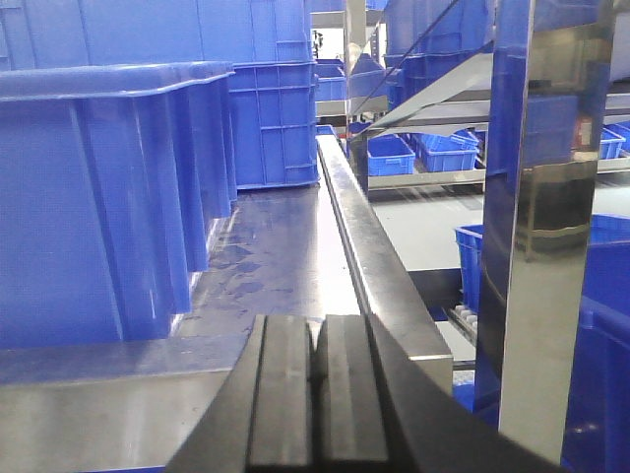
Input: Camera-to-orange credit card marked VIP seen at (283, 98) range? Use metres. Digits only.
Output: orange credit card marked VIP not visible
